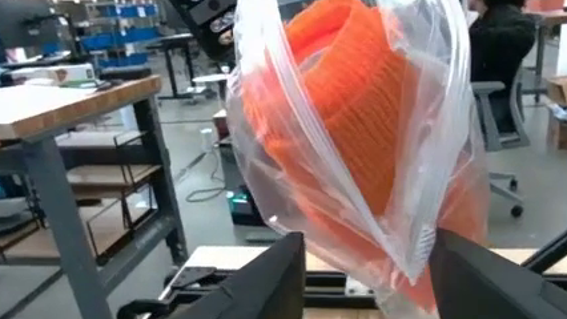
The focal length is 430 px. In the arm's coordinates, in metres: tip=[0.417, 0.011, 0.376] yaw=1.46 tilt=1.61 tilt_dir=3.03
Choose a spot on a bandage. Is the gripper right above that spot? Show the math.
Bandage: pixel (349, 105)
Going straight down, the gripper lands at: (371, 250)
Offset right in the picture ≈ -0.002 m
Offset up in the picture ≈ 0.013 m
Picture right, in the arm's axes = (cos(yaw), sin(yaw)) = (cos(1.46), sin(1.46)) = (0.111, 0.994)
Picture up, in the arm's axes = (-sin(yaw), cos(yaw)) = (-0.994, 0.111)
Move = offset right × picture right + offset up × picture up = -0.002 × (0.111, 0.994) + 0.013 × (-0.994, 0.111) = (-0.013, -0.001) m
New position = tip + move = (0.417, 0.011) + (-0.013, -0.001) = (0.404, 0.010) m
Length of the move = √((-0.013)² + (-0.001)²) = 0.013 m
Lined up (within 0.02 m)? 0.013 < 0.02, so yes
